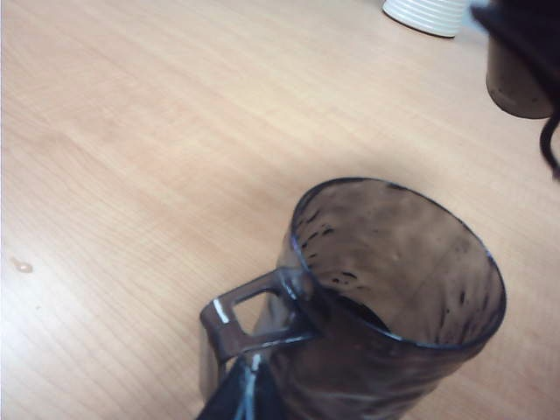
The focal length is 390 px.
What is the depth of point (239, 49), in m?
0.48
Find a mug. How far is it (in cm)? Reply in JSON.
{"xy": [386, 290], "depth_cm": 19.1}
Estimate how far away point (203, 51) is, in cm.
44.9
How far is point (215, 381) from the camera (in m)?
0.12
